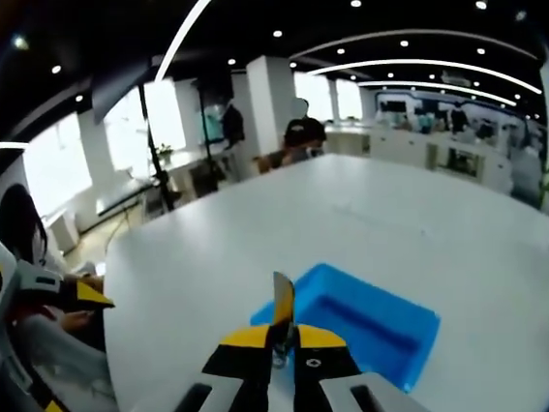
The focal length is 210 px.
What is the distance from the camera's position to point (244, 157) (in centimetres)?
244.0

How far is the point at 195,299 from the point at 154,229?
0.38 metres

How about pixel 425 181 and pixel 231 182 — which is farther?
pixel 231 182

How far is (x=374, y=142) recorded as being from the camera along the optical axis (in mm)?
2319

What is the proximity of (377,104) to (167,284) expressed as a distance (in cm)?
676.0

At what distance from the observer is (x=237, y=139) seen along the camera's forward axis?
7.723 feet

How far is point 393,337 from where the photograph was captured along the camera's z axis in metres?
0.17

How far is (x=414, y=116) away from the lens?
3766 millimetres

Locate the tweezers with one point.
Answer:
(283, 301)

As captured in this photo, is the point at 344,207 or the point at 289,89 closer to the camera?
the point at 344,207

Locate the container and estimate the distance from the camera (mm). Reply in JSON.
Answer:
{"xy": [376, 348], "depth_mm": 167}

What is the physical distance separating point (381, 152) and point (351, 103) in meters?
3.78

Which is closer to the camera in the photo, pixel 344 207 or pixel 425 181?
pixel 344 207

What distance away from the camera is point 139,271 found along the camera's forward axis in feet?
1.21

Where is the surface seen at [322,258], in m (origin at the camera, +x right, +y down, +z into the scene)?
(0.083, 0.090, 0.337)

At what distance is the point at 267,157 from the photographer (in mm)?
2336

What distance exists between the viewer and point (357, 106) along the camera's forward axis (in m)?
5.21

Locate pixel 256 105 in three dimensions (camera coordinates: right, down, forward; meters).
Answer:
(-0.383, -2.034, 3.782)

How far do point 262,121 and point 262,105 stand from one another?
32.4 centimetres
